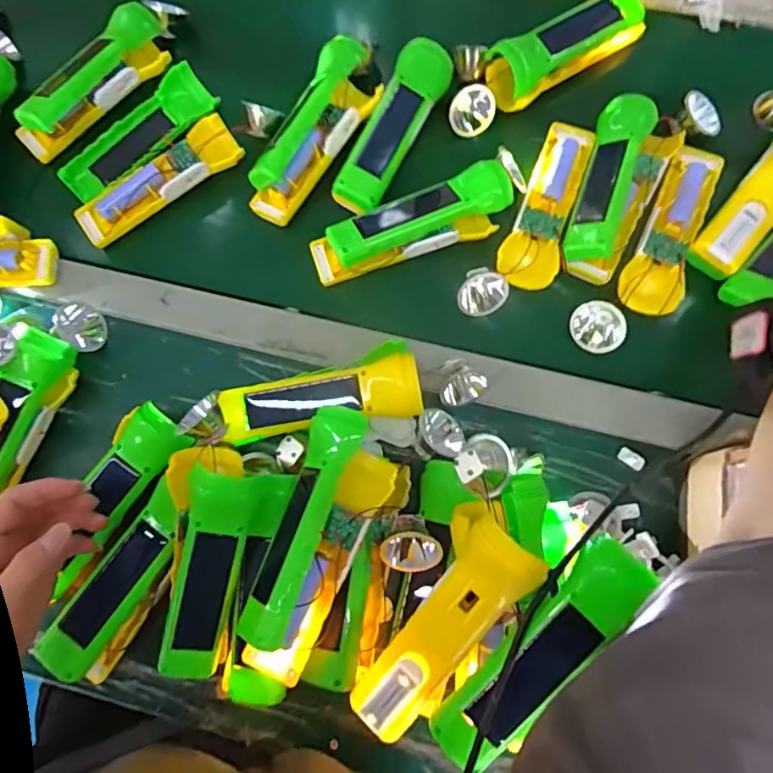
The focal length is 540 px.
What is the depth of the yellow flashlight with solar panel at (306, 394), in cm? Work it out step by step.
Endpoints: (218, 409), (419, 376)
Actual size ≈ 16.6 cm
Size in pixels = √((419 − 218)² + (409 − 376)²) = 204 px
Depth = focal length × actual size / size in pixels = 540 × 16.6 / 204 = 43.9 cm
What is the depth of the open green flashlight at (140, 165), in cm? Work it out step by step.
Endpoints: (71, 192), (219, 99)
Actual size ≈ 16.7 cm
Size in pixels = √((219 − 71)² + (192 − 99)²) = 175 px
Depth = focal length × actual size / size in pixels = 540 × 16.7 / 175 = 51.5 cm
